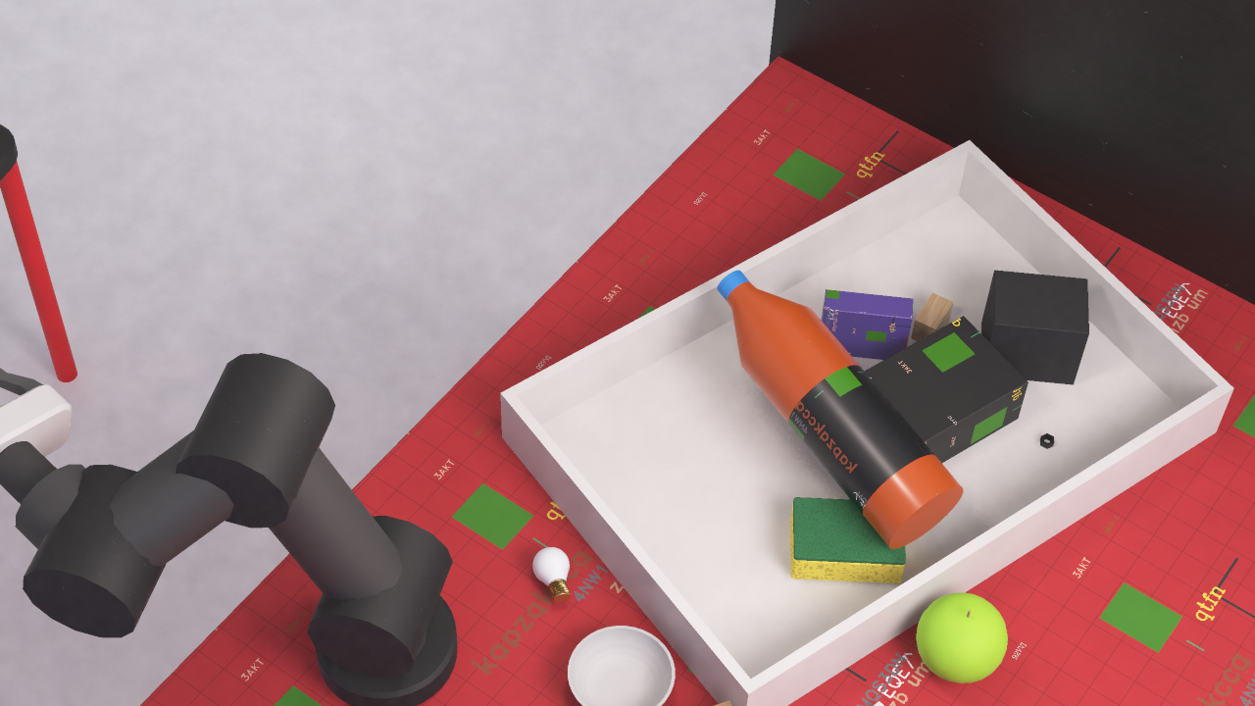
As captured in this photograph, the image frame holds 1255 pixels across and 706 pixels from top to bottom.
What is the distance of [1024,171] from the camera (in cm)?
242.3

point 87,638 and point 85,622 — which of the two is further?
point 87,638

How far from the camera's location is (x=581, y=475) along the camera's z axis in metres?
2.097

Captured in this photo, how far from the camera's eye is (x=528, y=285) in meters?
3.128

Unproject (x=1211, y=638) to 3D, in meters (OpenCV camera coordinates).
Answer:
(0.552, 0.270, 2.092)

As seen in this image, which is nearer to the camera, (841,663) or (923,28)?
(841,663)

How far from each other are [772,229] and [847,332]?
0.621ft

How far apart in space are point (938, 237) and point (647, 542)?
0.504 meters

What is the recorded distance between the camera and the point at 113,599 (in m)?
1.790

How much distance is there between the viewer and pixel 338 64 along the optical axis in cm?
338.3

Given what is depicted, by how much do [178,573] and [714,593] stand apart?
3.203 ft

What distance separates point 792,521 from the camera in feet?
6.964

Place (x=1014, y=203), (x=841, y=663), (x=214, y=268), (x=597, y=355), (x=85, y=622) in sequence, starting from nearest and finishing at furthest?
(x=85, y=622) → (x=841, y=663) → (x=597, y=355) → (x=1014, y=203) → (x=214, y=268)

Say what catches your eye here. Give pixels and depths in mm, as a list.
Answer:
- box (952, 387): 2182 mm

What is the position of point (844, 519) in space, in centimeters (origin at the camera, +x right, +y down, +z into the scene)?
(20.7, 15.9, 211.2)

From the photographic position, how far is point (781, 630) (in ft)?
6.830

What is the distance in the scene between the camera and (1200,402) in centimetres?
216.7

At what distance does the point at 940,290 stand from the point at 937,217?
103 mm
